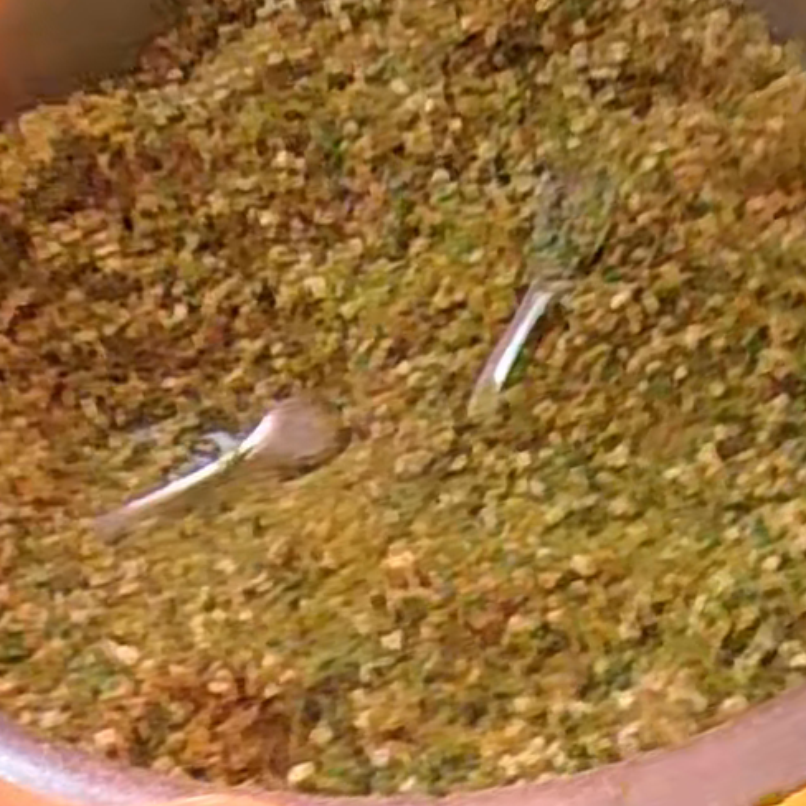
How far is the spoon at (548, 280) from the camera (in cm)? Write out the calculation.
Edges: (575, 167), (495, 405)
True span across the line of sight: about 15.0 cm
Apparent span = sqrt((575 - 495)^2 + (405 - 167)^2) = 251 px
Focal length: about 1180 px
Distance from the camera = focal length * true span / apparent span = 1180 * 15.0 / 251 = 70.5 cm
